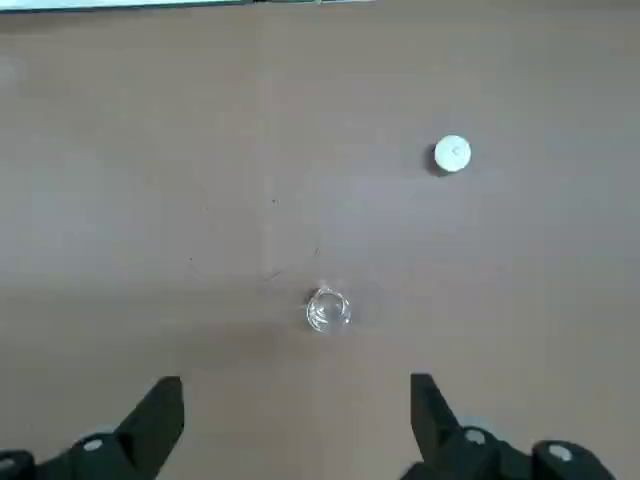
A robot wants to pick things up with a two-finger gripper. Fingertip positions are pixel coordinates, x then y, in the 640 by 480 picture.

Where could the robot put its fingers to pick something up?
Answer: [[435, 136], [461, 176]]

